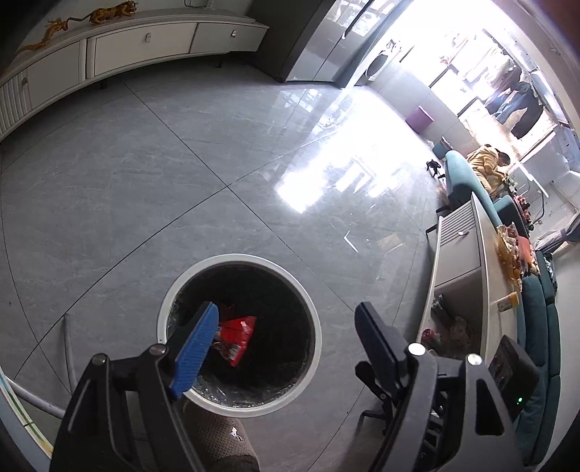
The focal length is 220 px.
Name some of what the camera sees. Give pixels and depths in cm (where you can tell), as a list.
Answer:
- teal sofa (537, 320)
- white coffee table (468, 261): 69.7 cm
- round white-rimmed trash bin (302, 293): 36.3 cm
- red snack wrapper (236, 332): 31.2 cm

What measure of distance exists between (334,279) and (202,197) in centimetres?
52.0

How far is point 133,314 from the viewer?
0.435 meters

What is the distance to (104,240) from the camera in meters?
0.464

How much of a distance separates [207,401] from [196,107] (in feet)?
3.579

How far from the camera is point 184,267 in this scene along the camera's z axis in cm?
55.2

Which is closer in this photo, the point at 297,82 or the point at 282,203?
the point at 282,203

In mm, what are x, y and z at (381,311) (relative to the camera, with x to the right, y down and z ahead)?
(375, 265, 800)

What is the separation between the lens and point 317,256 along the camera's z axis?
0.769 metres

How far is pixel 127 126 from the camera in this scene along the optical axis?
0.631 meters

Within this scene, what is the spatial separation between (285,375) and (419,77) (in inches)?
157.74

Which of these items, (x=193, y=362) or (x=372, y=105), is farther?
(x=372, y=105)

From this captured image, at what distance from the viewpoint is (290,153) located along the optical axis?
961mm

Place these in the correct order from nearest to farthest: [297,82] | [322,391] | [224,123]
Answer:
[322,391], [224,123], [297,82]

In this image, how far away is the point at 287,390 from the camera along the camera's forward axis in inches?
11.42

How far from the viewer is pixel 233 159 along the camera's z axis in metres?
0.792

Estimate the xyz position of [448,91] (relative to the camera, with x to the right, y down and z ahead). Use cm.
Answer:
(248.1, -235.8, 210.7)

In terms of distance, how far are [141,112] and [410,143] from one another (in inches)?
101.72
